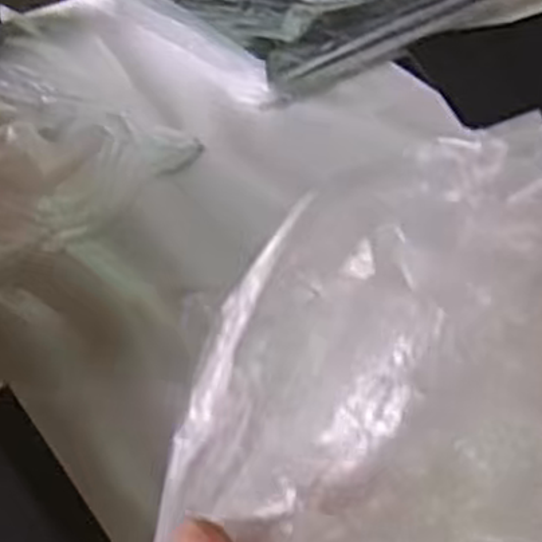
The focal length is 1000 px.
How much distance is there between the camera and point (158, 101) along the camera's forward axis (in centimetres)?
111.5

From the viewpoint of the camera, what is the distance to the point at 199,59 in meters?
1.130

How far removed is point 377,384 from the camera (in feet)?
0.720

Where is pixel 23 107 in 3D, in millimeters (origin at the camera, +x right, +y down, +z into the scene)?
(-280, -184, 1111)

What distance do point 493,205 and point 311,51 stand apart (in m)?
0.996

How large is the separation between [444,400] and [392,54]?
3.266ft

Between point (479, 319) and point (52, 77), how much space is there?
3.453 feet

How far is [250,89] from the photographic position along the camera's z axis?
110.2 centimetres

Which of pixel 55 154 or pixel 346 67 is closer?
pixel 55 154

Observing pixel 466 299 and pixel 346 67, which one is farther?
pixel 346 67

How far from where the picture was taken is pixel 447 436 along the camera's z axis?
21.7 cm

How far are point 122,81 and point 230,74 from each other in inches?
5.60

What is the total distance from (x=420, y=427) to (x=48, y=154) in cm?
87.0

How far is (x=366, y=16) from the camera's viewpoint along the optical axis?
1.219m

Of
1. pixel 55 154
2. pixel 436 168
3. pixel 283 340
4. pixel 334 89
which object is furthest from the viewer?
pixel 334 89

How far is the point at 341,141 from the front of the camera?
1.092 m

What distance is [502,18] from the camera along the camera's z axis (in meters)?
1.261

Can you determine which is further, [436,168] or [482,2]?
[482,2]

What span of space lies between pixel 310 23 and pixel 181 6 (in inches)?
6.78

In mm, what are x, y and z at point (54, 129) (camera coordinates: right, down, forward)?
(-238, -155, 1080)

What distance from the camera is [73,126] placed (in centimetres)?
108.3

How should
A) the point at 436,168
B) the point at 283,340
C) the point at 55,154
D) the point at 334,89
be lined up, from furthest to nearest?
the point at 334,89, the point at 55,154, the point at 283,340, the point at 436,168

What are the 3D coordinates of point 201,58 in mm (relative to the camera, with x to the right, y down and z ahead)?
(-80, -245, 1132)
